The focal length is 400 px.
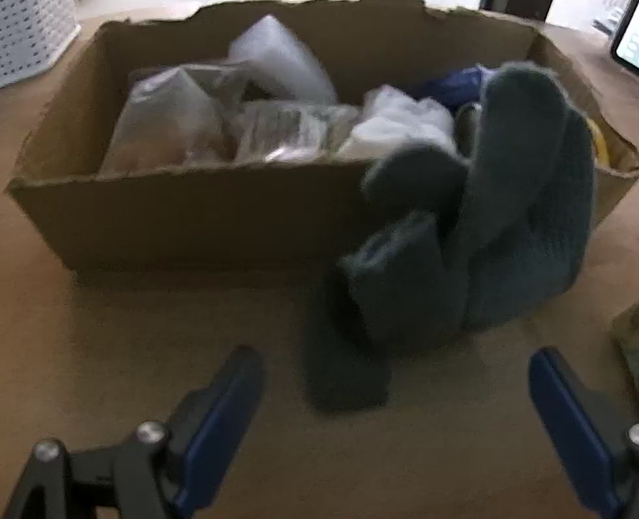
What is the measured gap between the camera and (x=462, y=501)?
0.117 meters

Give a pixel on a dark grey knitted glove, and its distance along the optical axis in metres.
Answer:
(480, 219), 0.109 metres

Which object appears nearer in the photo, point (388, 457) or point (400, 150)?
point (400, 150)

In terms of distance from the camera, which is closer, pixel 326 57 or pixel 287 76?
pixel 287 76

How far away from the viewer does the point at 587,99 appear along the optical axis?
0.493ft

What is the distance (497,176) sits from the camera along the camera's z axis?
0.104m

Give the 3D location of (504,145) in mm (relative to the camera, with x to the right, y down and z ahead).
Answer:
(51, -33, 101)

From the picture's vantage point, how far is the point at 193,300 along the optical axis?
0.161 m

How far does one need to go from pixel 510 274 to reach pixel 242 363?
3.50 inches

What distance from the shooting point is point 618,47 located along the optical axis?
0.902 feet

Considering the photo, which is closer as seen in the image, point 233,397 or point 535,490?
point 233,397

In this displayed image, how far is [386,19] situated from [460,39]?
44 mm

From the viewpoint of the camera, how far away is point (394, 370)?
14.5 centimetres

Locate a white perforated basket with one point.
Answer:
(15, 15)

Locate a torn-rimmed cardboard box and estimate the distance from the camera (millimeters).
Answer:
(188, 211), 126 millimeters

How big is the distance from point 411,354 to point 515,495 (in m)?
0.069

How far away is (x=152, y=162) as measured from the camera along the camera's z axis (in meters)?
0.154

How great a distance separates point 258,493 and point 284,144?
133mm

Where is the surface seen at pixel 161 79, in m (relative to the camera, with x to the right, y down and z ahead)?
(-0.074, -0.078, 0.157)

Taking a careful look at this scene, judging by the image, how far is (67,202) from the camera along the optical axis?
117 mm
